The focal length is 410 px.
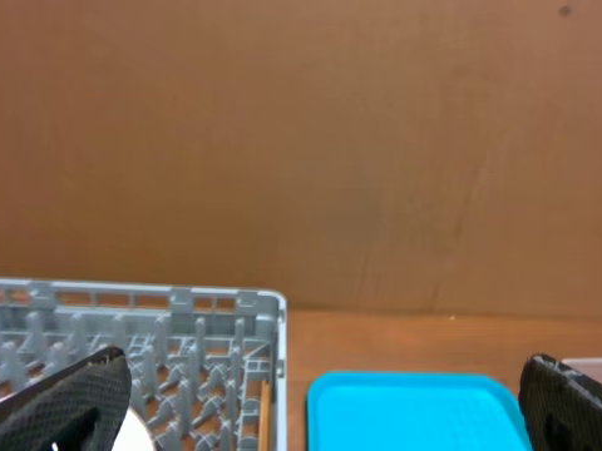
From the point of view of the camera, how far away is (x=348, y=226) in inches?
25.68

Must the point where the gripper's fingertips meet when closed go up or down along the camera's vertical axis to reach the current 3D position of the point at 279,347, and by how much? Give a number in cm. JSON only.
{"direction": "down", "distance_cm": 11.7}

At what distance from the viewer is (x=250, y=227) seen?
646 mm

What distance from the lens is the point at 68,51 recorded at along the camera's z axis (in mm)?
522

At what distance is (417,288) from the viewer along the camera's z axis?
722 millimetres

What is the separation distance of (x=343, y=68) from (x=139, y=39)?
0.257 meters

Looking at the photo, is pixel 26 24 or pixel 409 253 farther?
pixel 409 253

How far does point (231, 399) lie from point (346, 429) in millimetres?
153

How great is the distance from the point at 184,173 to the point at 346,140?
238 mm

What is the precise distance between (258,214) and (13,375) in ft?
1.211

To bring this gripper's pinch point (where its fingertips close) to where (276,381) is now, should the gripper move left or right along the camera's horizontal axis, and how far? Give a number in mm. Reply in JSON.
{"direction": "left", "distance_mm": 32}

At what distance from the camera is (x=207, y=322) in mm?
617

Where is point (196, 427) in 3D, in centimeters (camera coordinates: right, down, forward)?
(-12.6, 24.6, 50.1)

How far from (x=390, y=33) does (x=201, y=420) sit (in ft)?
1.777

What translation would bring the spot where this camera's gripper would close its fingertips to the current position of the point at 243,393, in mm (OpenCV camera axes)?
(-79, 188, 444)

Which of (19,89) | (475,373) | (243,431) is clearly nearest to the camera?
(243,431)

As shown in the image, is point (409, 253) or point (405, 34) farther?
point (409, 253)

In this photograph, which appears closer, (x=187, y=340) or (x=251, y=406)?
(x=251, y=406)

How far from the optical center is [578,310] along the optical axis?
771 millimetres

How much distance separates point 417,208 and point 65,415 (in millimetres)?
615

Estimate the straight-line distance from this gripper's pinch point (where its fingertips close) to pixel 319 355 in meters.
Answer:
0.566

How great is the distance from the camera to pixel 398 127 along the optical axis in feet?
1.894

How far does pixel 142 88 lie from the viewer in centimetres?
54.4

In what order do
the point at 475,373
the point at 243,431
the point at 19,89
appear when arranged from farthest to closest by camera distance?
the point at 475,373 > the point at 19,89 > the point at 243,431

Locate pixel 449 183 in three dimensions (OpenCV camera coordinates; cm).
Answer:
(23.3, -6.6, 62.4)

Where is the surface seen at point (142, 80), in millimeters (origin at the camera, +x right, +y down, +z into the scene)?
(-204, -187, 539)

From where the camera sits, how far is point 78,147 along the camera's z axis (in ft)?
1.900
